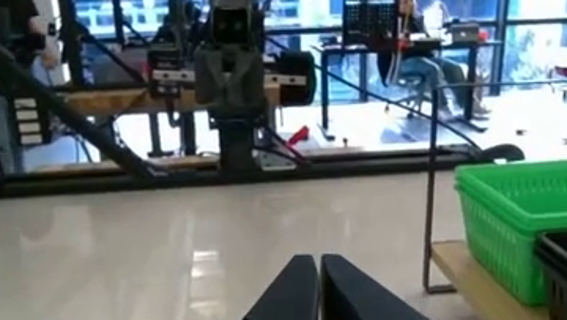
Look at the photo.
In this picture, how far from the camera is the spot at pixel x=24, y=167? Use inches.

31.4

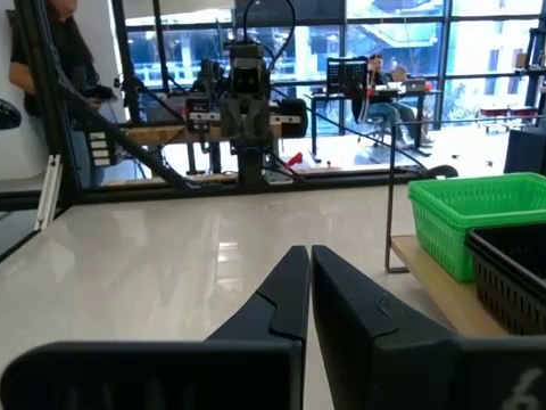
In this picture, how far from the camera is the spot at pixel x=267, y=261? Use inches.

19.0

